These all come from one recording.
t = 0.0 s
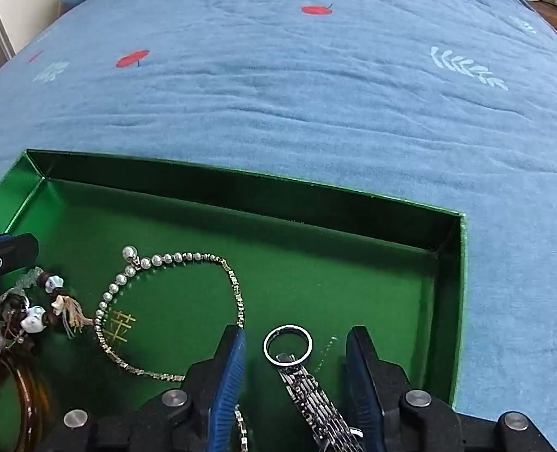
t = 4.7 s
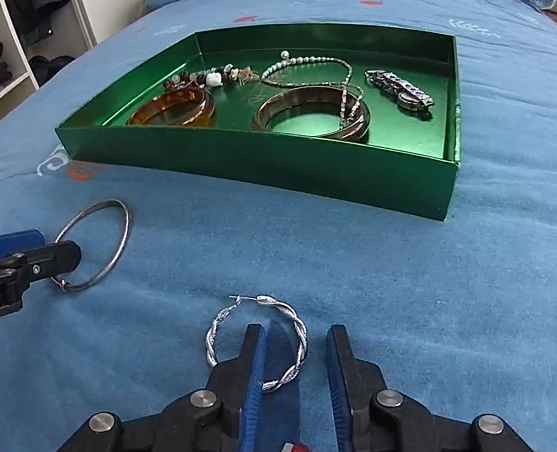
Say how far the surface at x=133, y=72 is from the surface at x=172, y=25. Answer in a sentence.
The straight-line distance between the surface at x=133, y=72 and the surface at x=172, y=25 is 17.3 in.

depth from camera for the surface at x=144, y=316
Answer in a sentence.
Along the camera's viewing axis, the surface at x=144, y=316 is 5.5 in out.

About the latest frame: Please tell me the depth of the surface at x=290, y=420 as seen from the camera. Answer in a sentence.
From the look of it, the surface at x=290, y=420 is 4.0 in from the camera.

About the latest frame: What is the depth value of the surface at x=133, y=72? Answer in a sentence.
The distance from the camera to the surface at x=133, y=72 is 11.8 in.

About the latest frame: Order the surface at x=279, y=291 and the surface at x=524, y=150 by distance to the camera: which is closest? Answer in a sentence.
Of the surface at x=279, y=291 and the surface at x=524, y=150, the one in front from the camera's view is the surface at x=279, y=291.

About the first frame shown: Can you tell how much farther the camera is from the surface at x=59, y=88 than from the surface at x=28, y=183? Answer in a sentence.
Along the depth axis, the surface at x=59, y=88 lies beyond the surface at x=28, y=183 by 5.1 in.

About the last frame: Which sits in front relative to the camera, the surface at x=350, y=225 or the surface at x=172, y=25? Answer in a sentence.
Comparing the surface at x=350, y=225 with the surface at x=172, y=25, the nearer to the camera is the surface at x=350, y=225.

